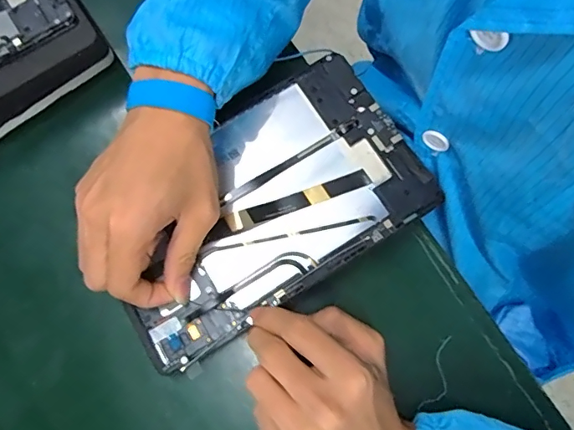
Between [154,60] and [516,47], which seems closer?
[516,47]

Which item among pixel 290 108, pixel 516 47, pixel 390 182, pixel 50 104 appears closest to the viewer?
pixel 516 47

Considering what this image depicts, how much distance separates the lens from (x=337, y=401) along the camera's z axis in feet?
0.855

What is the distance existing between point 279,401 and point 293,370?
1.9 cm

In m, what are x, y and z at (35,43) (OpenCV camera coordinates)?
(-0.198, -0.135, 0.369)

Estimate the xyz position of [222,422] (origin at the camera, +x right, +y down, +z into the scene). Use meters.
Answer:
(-0.047, 0.153, 0.346)

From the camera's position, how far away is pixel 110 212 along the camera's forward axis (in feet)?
0.956

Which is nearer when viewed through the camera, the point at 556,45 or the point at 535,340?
the point at 556,45

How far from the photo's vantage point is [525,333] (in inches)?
17.22

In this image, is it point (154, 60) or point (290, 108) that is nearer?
point (154, 60)

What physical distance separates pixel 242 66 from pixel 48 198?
20.0 centimetres

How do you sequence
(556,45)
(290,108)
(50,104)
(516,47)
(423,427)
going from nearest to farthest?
(556,45) → (516,47) → (423,427) → (50,104) → (290,108)

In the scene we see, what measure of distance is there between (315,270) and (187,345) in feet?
0.347

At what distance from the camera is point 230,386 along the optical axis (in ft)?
1.152

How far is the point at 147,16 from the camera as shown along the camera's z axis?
0.324 m

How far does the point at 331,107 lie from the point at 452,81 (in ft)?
0.407

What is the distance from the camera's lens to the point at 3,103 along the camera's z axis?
1.201 ft

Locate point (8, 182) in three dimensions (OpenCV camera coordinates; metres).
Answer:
(-0.234, -0.027, 0.394)

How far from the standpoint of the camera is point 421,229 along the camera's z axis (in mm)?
375

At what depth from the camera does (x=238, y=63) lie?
335mm

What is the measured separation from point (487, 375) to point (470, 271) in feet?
0.282

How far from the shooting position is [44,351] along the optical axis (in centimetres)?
35.6

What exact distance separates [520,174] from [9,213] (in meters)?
0.383
